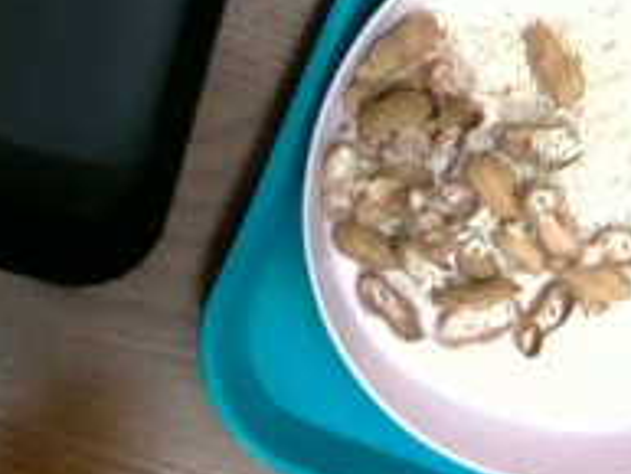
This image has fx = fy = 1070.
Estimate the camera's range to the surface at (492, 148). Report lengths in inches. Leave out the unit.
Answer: 12.9
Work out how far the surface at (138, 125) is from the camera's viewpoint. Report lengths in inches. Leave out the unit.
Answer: 12.6
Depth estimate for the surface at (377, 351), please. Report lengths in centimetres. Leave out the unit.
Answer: 34.4
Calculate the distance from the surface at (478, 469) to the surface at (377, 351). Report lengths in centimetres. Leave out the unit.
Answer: 5.1
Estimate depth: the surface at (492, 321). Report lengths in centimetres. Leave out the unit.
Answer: 34.6
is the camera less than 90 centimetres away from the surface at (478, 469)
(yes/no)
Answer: yes
